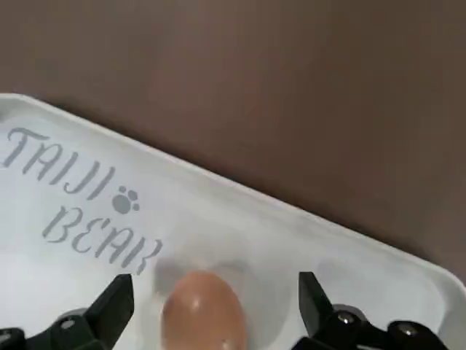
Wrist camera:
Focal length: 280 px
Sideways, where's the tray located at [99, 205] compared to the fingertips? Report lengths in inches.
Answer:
left by 2.7 inches
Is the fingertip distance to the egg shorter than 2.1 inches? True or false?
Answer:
true
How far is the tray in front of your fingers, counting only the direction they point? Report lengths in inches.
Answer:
0.4 inches
